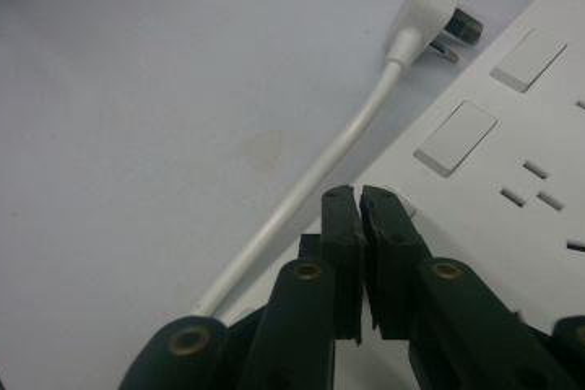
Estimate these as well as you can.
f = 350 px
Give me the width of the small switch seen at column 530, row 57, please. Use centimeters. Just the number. 1.4
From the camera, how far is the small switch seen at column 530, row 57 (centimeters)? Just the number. 13.0
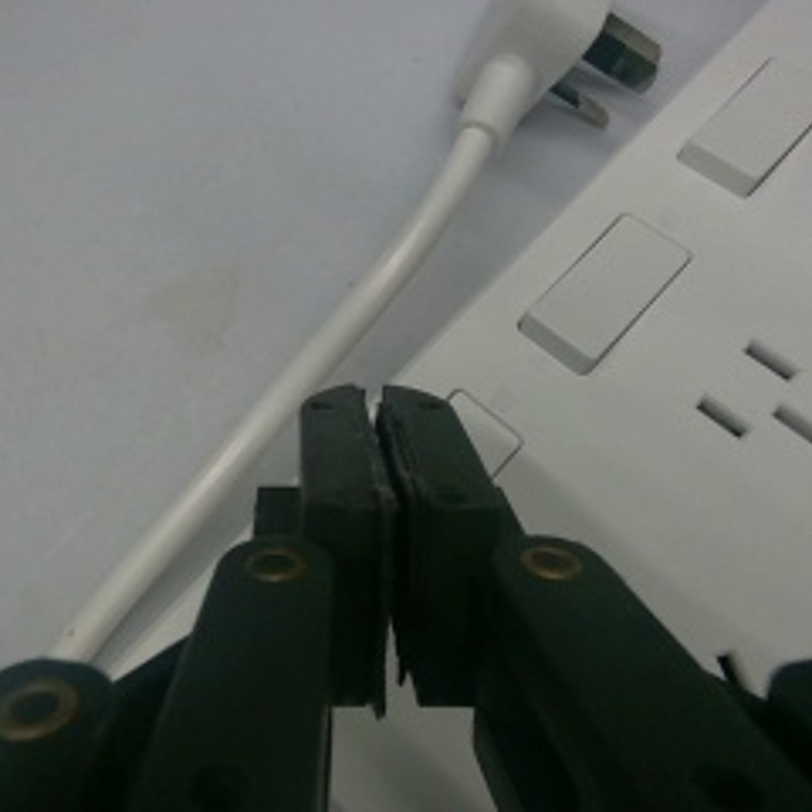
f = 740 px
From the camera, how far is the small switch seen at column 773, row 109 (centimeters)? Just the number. 13.1
